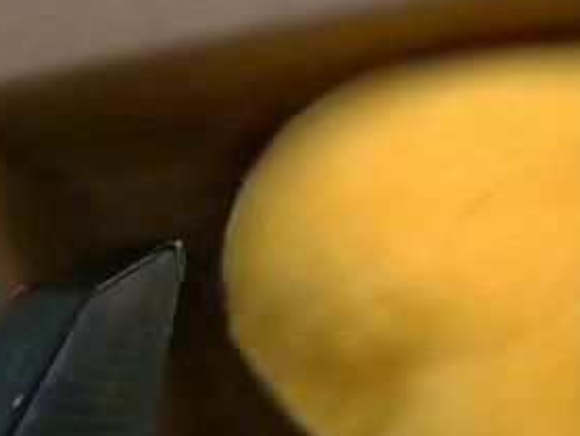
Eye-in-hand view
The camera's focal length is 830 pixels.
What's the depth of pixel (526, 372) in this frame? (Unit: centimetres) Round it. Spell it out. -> Nine centimetres
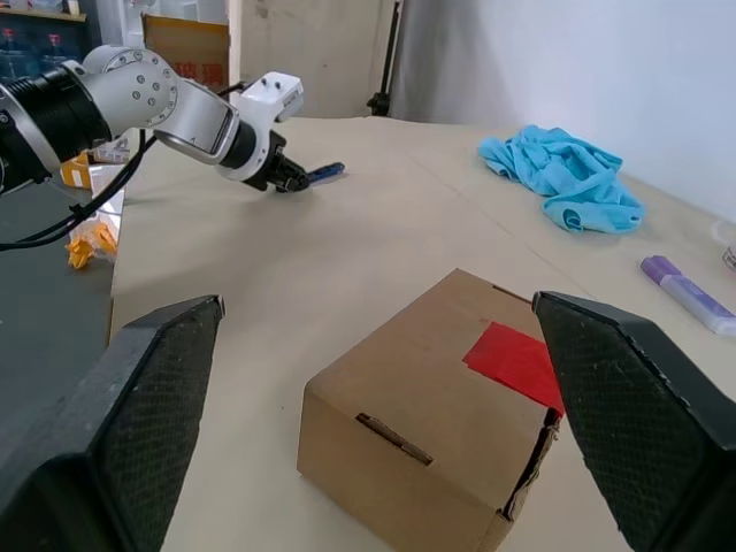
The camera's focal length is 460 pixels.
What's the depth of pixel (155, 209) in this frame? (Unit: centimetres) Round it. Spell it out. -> Forty-three centimetres
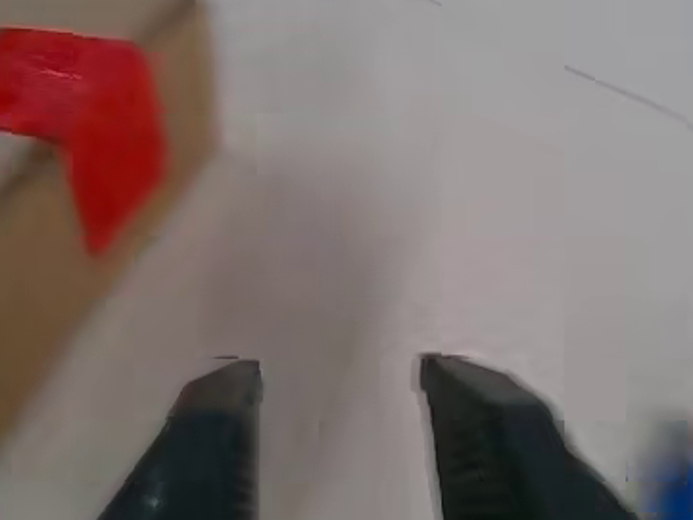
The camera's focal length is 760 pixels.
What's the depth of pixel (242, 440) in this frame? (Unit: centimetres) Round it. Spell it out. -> Seven centimetres
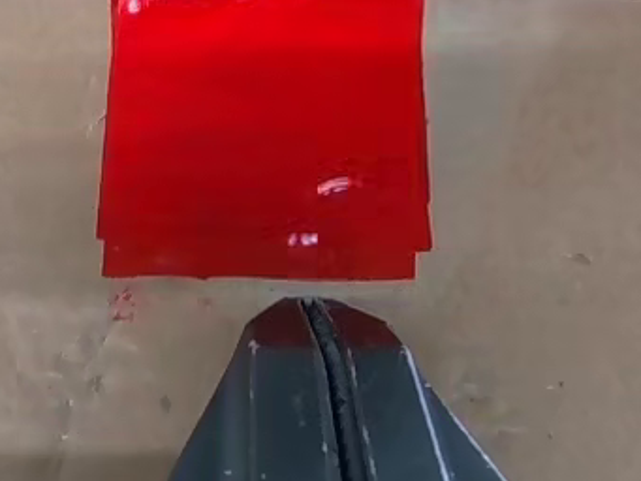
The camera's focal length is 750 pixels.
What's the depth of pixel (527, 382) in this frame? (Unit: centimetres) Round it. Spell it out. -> Ten centimetres
